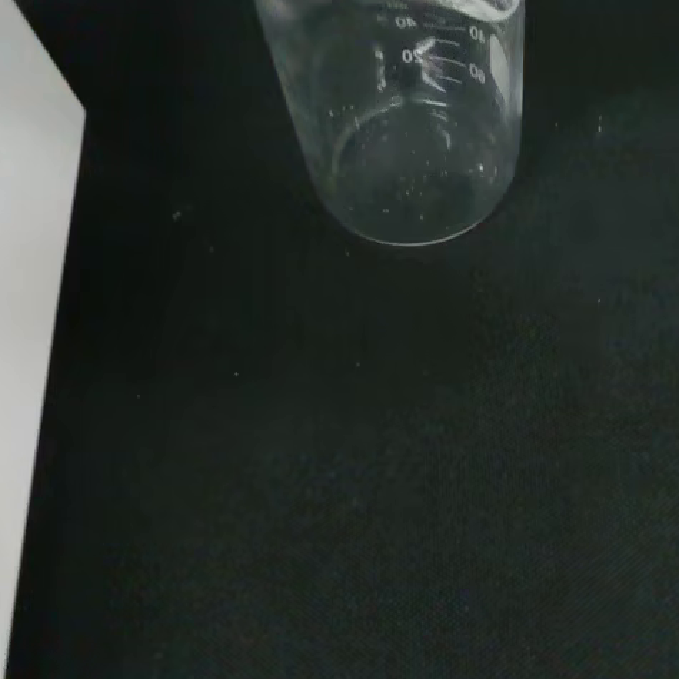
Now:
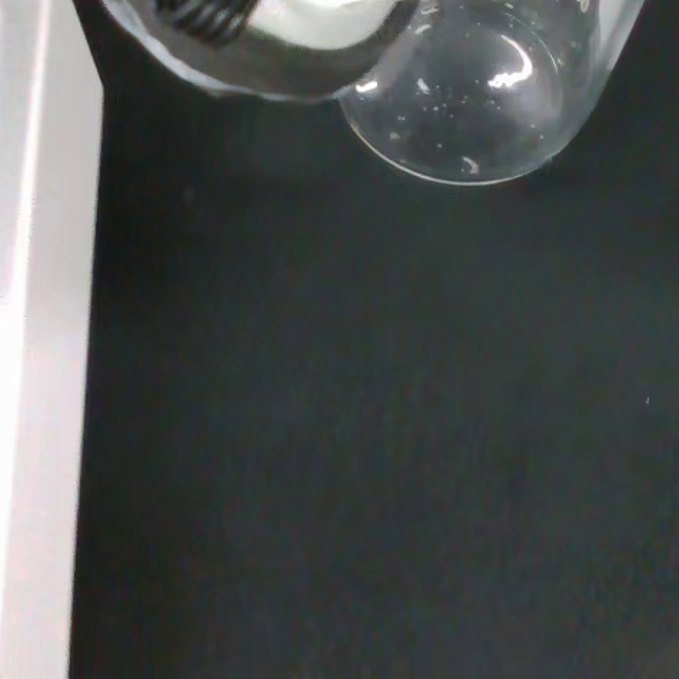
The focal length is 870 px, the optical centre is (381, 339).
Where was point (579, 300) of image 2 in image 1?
[641, 286]
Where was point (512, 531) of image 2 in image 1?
[556, 587]
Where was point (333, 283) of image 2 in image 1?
[333, 290]
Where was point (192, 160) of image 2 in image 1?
[178, 167]
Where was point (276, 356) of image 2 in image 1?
[265, 381]
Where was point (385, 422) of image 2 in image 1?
[392, 453]
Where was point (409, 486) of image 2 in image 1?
[422, 533]
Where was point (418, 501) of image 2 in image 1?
[433, 551]
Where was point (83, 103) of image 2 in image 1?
[33, 111]
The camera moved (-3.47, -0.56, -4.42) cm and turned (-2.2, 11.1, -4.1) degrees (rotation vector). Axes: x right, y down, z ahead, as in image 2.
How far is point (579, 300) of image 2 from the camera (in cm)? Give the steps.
Match in image 1: (641, 286)
Lens distortion: small
Without the rotation = (641, 286) rotated by (2.2, -11.1, 4.1) degrees = (470, 267)
Parallax in x = 470 - 579 = -109 px
Pixels from centre = 470 - 381 = 89 px
Depth = (focal length * move right - pixels from centre * move ahead) / parallax = (870 * (-3.47) - 89 * (-4.42)) / (-109) = (-3018.9 - (-393.38)) / (-109) = -2625.52 / (-109) = 24.1 cm
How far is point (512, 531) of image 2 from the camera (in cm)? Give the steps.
Match in image 1: (556, 587)
Lens distortion: small
Without the rotation = (556, 587) rotated by (2.2, -11.1, 4.1) degrees = (368, 553)
Parallax in x = 368 - 512 = -144 px
Pixels from centre = 368 - 381 = -13 px
Depth = (focal length * move right - pixels from centre * move ahead) / parallax = (870 * (-3.47) - (-13) * (-4.42)) / (-144) = (-3018.9 - 57.46) / (-144) = -3076.36 / (-144) = 21.4 cm
